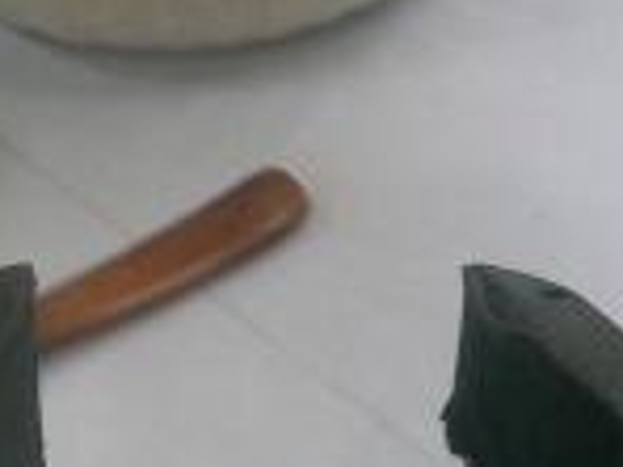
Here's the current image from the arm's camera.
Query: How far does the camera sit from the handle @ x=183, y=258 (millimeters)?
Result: Somewhere near 187 millimeters.
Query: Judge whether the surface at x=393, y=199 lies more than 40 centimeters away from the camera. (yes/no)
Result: no
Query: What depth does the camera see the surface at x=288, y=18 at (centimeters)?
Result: That's 21.1 centimeters.
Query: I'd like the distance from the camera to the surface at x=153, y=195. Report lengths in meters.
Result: 0.201 meters, roughly.
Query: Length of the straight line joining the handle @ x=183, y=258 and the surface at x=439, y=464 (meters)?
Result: Just about 0.065 meters.
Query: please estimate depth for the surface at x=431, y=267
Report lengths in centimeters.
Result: About 19.1 centimeters from the camera.
